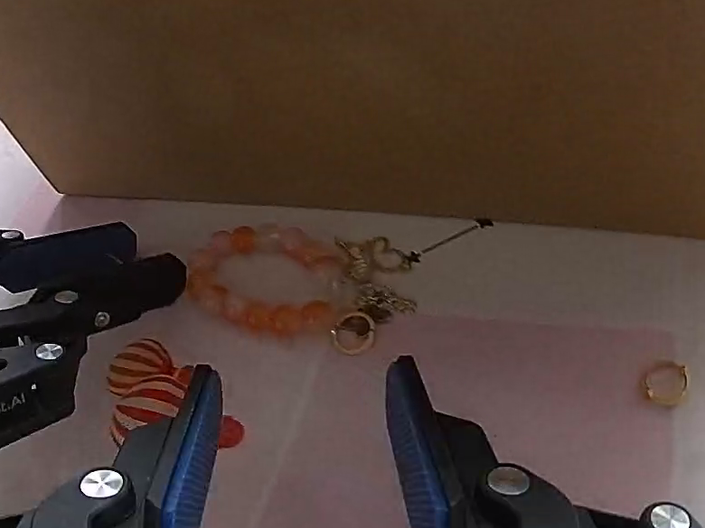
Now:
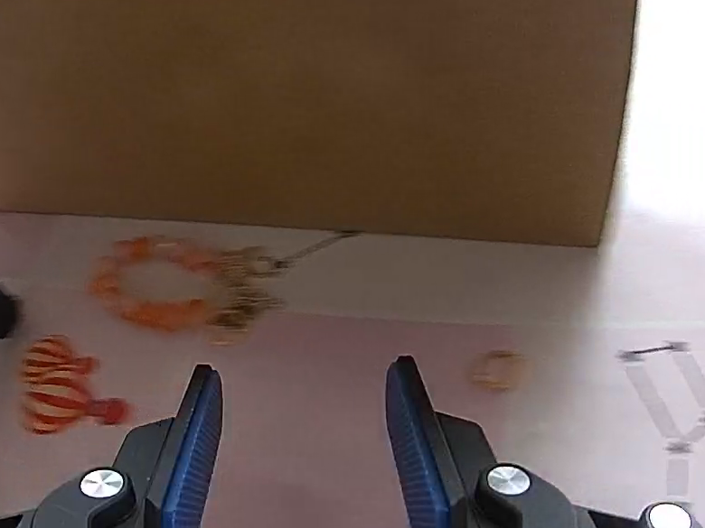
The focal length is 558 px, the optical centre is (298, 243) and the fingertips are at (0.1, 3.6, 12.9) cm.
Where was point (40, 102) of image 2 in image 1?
[121, 74]
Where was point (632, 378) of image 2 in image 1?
out of view
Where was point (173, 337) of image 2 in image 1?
[289, 343]
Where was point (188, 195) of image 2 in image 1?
[298, 180]
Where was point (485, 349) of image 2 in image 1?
[645, 358]
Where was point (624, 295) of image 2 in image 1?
out of view
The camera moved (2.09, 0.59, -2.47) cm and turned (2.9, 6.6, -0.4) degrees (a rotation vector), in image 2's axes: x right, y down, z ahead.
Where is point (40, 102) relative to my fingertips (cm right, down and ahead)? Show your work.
Same point in image 1: (121, 74)
Lens distortion: too large to triangulate
Estimated depth: about 18.7 cm
Right of the camera: about -9.6 cm
Down from the camera: about -5.3 cm
Offset = (right, down, depth) - fingertips = (-9.6, -5.3, 18.7) - (0.1, 3.6, 12.9) = (-9.7, -8.9, 5.8) cm
Between the fingers? no
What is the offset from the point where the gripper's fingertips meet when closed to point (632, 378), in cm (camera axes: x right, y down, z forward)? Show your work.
Same point in image 1: out of view, so can't triangulate
Estimated depth: about 13.0 cm
Right of the camera: about 9.2 cm
Down from the camera: about 3.7 cm
Offset = (right, down, depth) - fingertips = (9.2, 3.7, 13.0) - (0.1, 3.6, 12.9) = (9.1, 0.1, 0.1) cm
Between the fingers? no
